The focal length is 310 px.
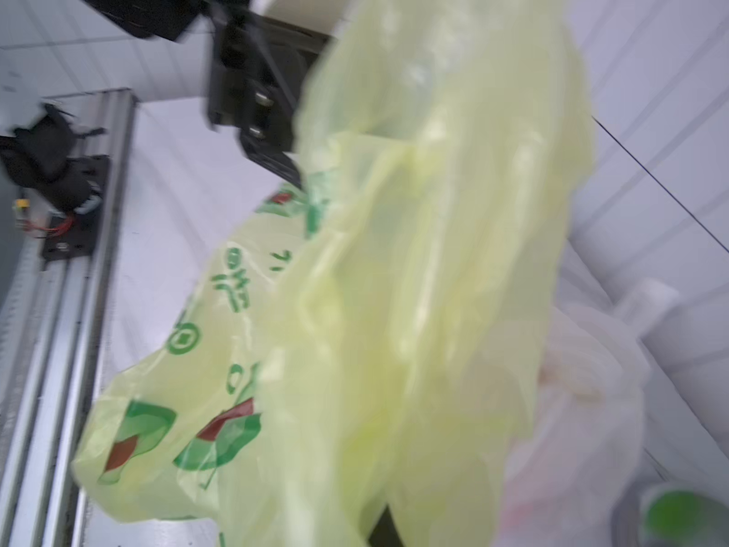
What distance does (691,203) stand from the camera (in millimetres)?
386

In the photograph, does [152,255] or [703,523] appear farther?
[152,255]

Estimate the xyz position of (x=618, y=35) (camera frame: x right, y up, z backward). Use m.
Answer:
(0.331, 0.291, -0.422)

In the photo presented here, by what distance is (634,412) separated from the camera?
28.8 cm

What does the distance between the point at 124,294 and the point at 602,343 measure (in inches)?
22.31

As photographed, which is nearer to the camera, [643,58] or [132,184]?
[643,58]

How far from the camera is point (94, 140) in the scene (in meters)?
0.541

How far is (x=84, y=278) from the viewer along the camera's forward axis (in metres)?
0.414

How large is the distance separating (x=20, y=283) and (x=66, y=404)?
0.637 ft

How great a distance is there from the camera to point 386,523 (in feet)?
0.214

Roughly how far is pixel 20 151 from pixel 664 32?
78.6 cm

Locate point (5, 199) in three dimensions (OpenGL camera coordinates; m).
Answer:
(-0.584, 0.113, -0.458)

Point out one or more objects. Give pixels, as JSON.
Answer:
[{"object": "bag", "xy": [418, 237]}]

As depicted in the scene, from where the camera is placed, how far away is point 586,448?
0.279 meters

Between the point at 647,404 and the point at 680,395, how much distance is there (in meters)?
0.063

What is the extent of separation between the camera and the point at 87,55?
0.549m

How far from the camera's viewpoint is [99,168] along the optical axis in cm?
49.8
